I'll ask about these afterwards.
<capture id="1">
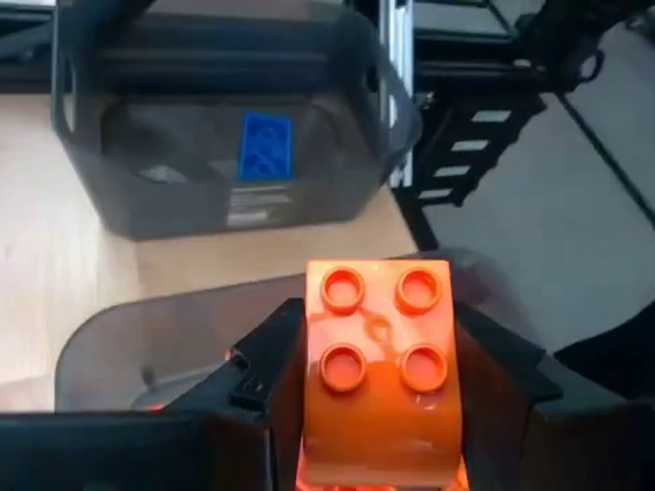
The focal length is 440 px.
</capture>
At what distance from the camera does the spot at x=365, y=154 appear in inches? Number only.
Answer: 13.7
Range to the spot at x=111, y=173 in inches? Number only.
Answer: 8.4
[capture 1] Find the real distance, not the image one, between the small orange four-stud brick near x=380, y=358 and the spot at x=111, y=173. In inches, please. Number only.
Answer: 7.1
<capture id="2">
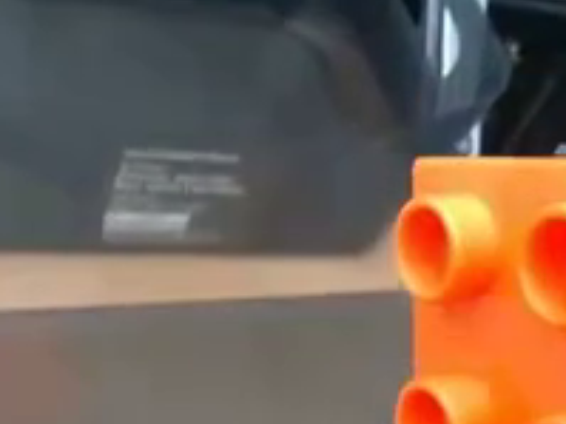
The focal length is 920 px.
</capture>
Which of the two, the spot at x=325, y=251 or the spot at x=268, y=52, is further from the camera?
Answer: spot at x=268, y=52
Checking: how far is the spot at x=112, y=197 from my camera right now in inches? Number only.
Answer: 10.9
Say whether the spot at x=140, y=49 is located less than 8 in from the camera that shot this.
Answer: No.
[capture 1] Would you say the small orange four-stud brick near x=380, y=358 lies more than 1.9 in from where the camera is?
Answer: Yes.
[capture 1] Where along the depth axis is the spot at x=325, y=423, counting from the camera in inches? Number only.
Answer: 3.4
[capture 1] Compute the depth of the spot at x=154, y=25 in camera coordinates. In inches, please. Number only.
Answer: 12.0
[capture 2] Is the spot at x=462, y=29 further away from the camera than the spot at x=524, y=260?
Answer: Yes.
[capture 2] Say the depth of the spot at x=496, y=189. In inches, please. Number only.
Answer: 3.3
